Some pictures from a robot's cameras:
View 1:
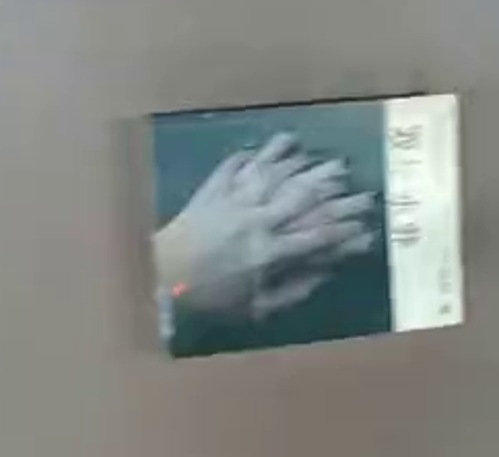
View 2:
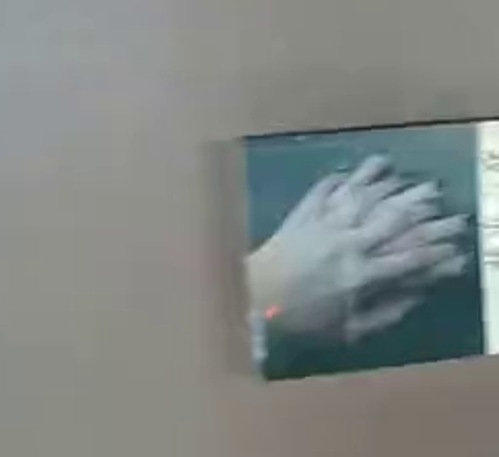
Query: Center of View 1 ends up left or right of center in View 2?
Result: right
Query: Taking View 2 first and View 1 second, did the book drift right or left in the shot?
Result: left
